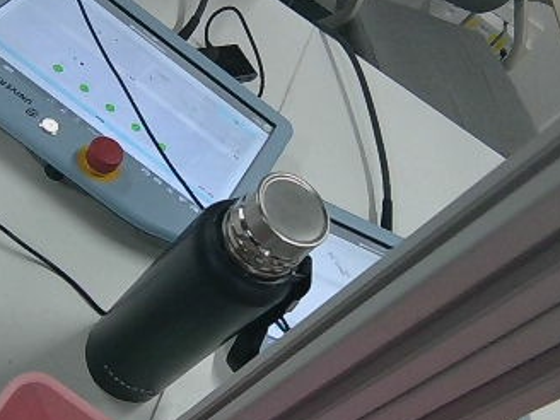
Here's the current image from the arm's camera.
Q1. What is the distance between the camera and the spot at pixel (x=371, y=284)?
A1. 0.257 meters

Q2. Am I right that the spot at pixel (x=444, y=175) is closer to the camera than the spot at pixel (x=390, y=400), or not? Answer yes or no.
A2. No

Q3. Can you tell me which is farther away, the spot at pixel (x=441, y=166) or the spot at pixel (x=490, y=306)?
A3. The spot at pixel (x=441, y=166)

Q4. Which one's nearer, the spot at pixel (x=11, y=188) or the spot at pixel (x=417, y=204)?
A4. The spot at pixel (x=11, y=188)

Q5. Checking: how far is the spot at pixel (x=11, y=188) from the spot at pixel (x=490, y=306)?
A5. 0.487 meters

